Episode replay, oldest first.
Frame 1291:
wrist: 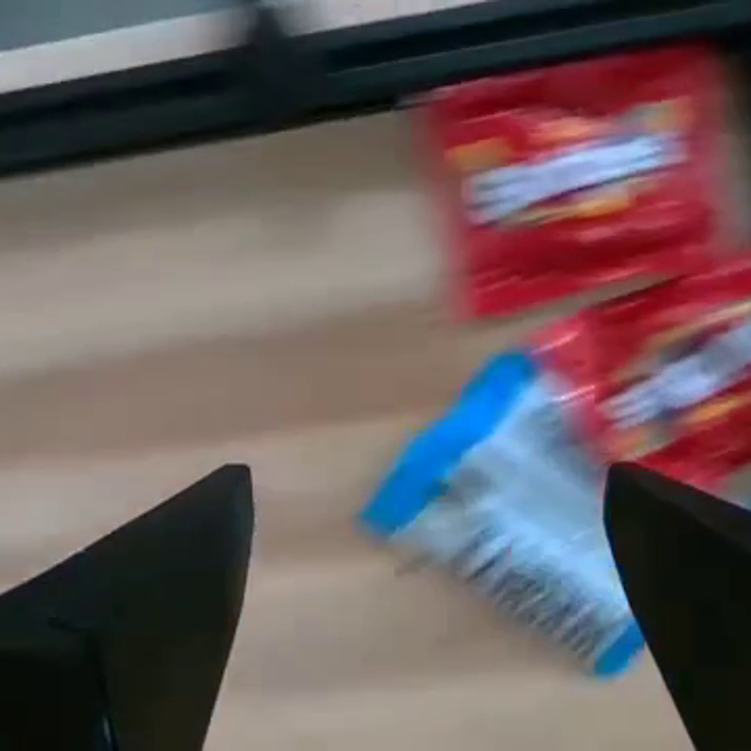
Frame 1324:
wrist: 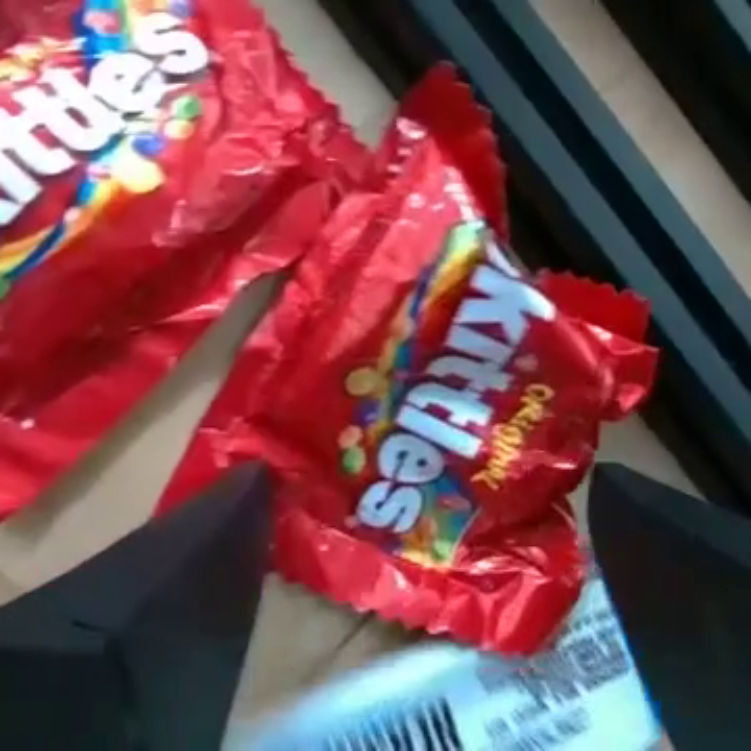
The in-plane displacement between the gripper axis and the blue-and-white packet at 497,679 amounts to one centimetre to the right and three centimetres down.
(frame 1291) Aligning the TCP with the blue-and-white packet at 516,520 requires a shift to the right.
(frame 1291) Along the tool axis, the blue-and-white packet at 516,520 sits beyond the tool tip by eight centimetres.
